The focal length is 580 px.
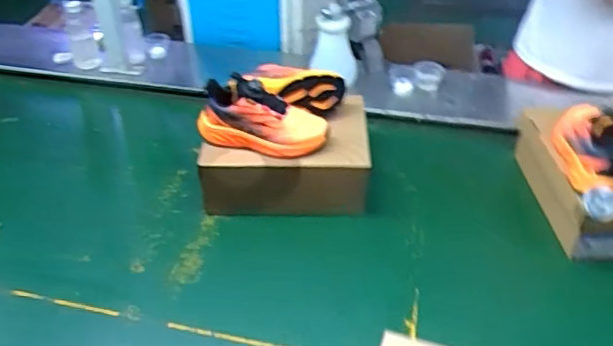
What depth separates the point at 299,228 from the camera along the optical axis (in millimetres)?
1015

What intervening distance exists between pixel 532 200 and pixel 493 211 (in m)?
0.079

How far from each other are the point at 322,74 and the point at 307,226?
0.275 m

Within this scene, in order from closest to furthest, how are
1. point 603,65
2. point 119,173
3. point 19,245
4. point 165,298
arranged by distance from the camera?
point 165,298 → point 19,245 → point 119,173 → point 603,65

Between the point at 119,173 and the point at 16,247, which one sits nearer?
the point at 16,247

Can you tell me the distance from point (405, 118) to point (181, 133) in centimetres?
48.2

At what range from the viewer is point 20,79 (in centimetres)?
140.2

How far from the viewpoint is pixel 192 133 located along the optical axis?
122.4 cm

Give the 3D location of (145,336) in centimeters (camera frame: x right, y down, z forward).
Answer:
(-23.5, 23.8, 84.7)

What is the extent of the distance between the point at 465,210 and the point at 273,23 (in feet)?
2.353

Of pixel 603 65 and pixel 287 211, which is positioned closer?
pixel 287 211

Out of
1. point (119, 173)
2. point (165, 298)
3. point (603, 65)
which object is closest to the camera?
point (165, 298)

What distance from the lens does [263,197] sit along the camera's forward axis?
1.065 m

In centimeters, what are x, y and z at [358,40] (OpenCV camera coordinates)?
(12.0, -30.2, 132.8)

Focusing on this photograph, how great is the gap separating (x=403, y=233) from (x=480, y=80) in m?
0.570

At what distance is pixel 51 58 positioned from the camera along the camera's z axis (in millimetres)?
1396

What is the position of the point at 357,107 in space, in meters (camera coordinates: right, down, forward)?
(0.100, -0.127, 1.128)

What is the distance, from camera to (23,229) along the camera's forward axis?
1.020 m

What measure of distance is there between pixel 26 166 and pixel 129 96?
283mm

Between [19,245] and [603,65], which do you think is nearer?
[19,245]

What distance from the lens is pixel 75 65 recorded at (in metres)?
1.403

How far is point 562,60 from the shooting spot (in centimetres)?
131.7

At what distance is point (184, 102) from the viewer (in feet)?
4.293
